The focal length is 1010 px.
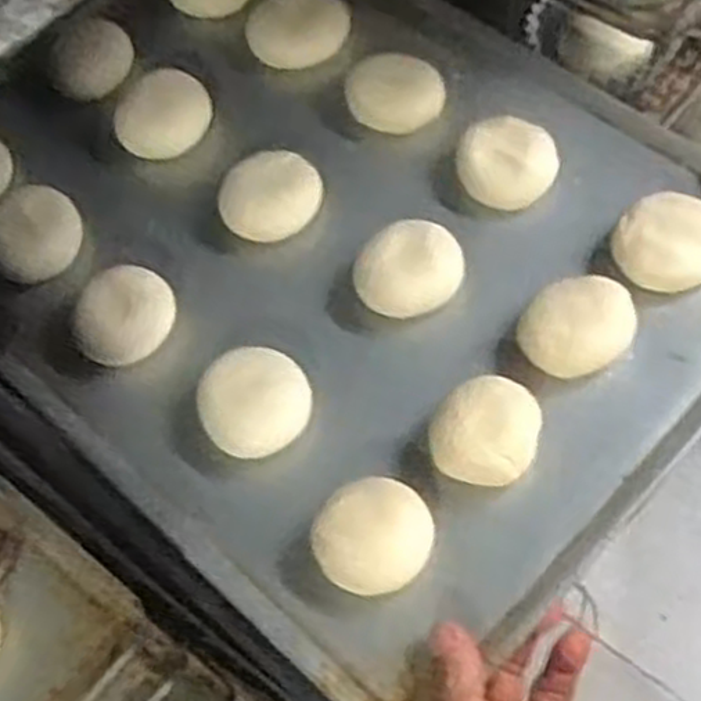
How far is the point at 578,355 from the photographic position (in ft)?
1.516

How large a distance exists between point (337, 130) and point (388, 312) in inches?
5.10

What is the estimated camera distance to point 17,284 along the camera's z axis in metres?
0.536

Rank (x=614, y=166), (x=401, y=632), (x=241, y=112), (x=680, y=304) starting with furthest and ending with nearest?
(x=241, y=112) > (x=614, y=166) > (x=680, y=304) > (x=401, y=632)

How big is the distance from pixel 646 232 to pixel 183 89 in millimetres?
270

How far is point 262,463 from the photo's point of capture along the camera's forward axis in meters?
0.478

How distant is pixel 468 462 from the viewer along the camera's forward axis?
0.440 m

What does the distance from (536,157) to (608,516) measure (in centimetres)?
19.1

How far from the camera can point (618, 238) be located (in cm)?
49.8

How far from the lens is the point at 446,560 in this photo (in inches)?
17.54

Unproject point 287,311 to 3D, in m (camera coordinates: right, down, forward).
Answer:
(-0.032, -0.020, 0.521)

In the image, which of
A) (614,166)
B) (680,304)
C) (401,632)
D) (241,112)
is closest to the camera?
(401,632)

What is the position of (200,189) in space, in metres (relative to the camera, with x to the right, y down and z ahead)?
(-0.083, -0.089, 0.573)

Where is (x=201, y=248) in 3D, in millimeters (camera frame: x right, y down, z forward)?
(-79, -54, 551)

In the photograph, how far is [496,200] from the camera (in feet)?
1.718

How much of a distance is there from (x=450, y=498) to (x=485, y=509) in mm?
17

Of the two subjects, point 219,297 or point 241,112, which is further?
point 241,112

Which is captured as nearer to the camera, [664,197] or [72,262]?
[664,197]

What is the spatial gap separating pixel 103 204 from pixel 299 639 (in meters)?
0.271

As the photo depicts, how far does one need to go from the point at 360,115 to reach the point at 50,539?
281 millimetres

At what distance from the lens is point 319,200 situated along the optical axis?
541 millimetres

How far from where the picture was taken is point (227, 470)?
47.9cm

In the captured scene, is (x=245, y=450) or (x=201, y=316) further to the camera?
(x=201, y=316)
